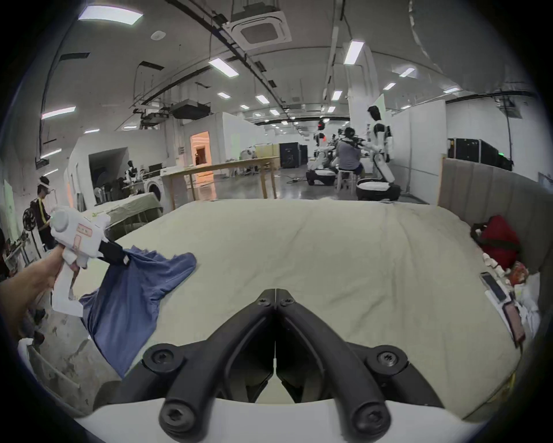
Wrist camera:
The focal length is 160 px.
Operator: Tell me the distance from the viewpoint to point (183,273). Roughly is fine. Don't use digits.
Robot: forty-one centimetres
Operator: i need the depth for point (365,106)
Roughly is fine. Don't use digits.
Robot: four hundred sixteen centimetres
Operator: Estimate the distance that separates point (183,273) and point (333,105). Roughly is fine. Don't use digits.
Robot: eight hundred ninety-one centimetres
Operator: Estimate how far from the lens point (247,86) is. Roughly is fine. Don't use digits.
Robot: five hundred eighty-two centimetres
Operator: In three-dimensional space, how far apart are point (270,136) and point (259,232)? Roughly is fine. Don't use digits.
Robot: seven hundred ninety-eight centimetres
Operator: Which one is more in the foreground, point (305,182) or point (333,105)?
Robot: point (305,182)
